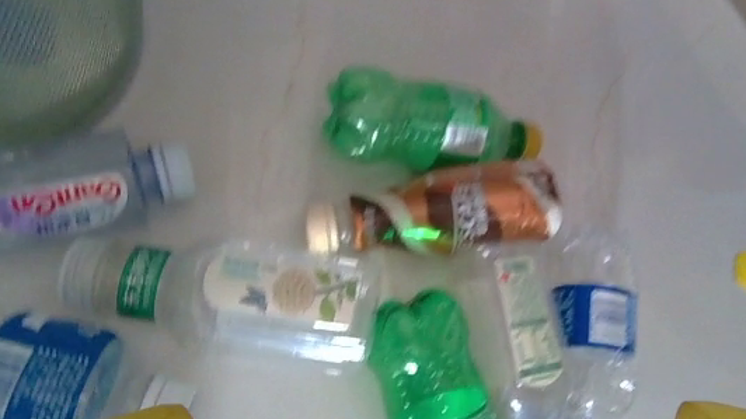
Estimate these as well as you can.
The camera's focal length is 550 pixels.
Q: If the robot picked up the blue-and-white label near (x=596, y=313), which horizontal direction would it need to carry it to reach the green bottle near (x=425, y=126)?
A: left
Q: Down or up in the picture: which way must the green bottle go to end up at the blue-and-white label?
A: down
Q: Does the green bottle measure less than 80 millimeters in width? (yes/no)
A: yes
